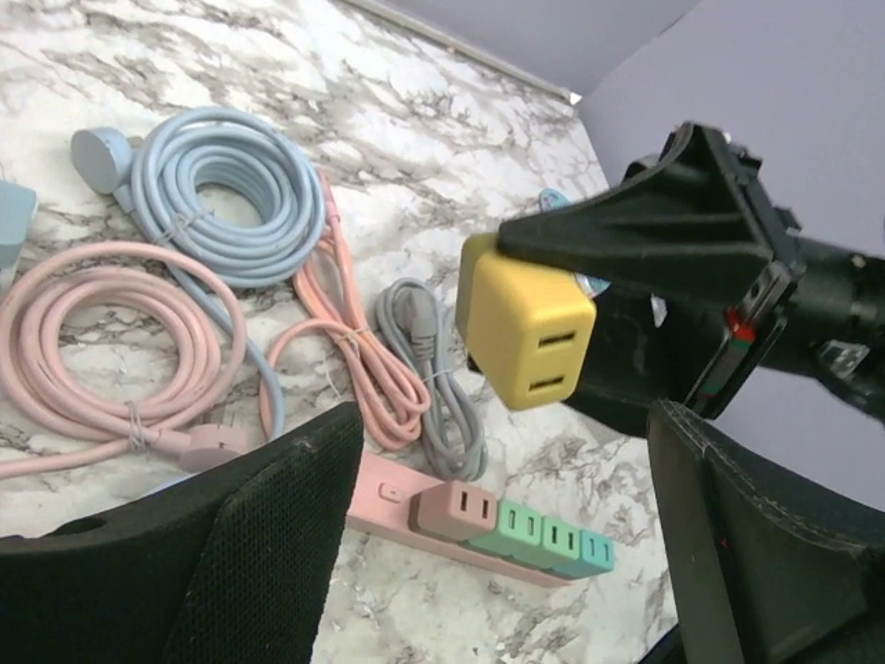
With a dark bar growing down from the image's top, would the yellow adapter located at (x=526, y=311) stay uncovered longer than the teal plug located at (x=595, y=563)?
no
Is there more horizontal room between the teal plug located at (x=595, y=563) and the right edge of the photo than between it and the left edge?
no
